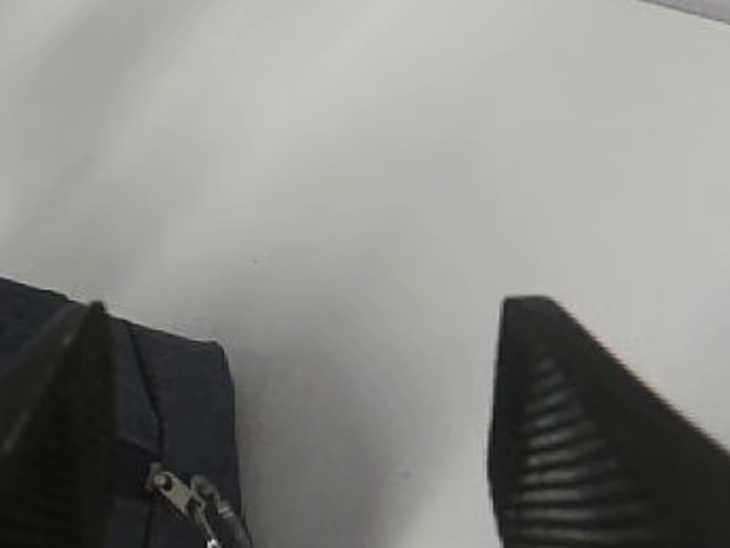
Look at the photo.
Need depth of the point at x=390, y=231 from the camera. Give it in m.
The camera is 0.381 m from the point at x=390, y=231.

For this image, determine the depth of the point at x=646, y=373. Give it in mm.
About 325 mm from the camera.

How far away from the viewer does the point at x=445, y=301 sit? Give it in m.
I'd say 0.360 m.

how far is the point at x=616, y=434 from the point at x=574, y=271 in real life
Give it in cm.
approx 26.2 cm

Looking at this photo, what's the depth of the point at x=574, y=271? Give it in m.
Estimated at 0.348 m.

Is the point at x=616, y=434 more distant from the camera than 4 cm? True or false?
true

